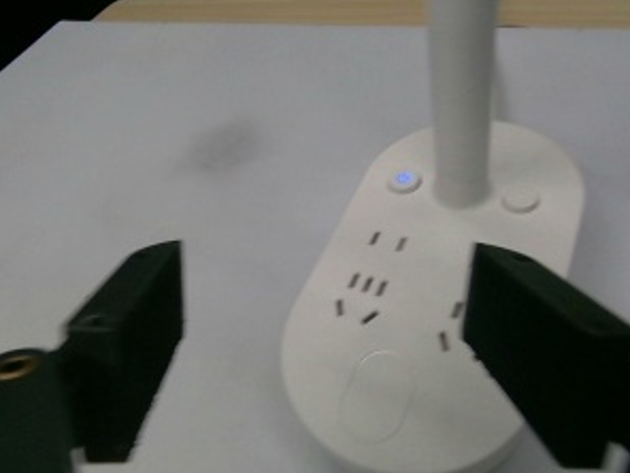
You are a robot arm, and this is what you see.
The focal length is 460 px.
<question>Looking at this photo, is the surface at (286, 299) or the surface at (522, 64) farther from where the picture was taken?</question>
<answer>The surface at (522, 64)</answer>
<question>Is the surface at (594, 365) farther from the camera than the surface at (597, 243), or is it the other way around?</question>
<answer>The surface at (597, 243)</answer>
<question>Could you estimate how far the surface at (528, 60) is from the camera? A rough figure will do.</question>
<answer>About 31 centimeters</answer>
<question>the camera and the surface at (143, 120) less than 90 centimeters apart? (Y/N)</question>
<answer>Y</answer>
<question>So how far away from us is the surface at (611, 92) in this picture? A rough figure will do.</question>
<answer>About 27 centimeters</answer>
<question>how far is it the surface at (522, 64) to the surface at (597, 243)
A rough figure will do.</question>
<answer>About 14 centimeters</answer>
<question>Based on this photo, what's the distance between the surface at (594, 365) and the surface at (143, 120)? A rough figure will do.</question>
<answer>About 39 centimeters</answer>
